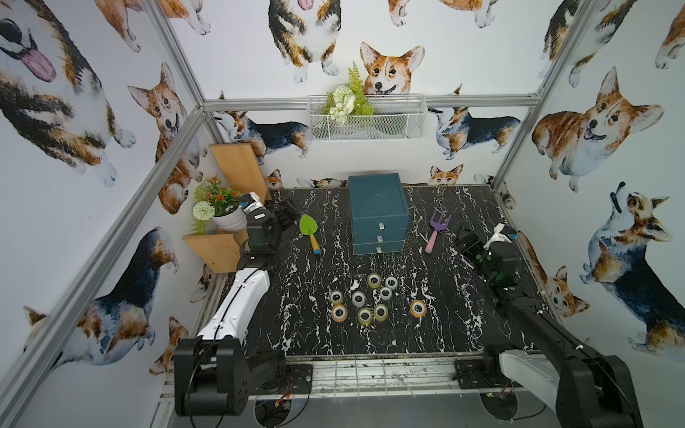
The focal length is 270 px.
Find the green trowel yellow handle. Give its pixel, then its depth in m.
(308, 225), 1.103 m
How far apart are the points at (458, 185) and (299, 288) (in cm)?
85.3
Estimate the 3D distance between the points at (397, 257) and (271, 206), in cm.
59.4
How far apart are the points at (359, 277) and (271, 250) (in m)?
0.409
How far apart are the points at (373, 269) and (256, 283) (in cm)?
50.8
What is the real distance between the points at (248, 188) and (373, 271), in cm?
64.0
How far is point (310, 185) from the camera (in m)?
1.270
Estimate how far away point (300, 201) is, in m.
1.199
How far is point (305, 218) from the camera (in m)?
1.117
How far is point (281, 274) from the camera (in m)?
0.969
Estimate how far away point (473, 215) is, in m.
1.143
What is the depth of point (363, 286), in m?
0.936
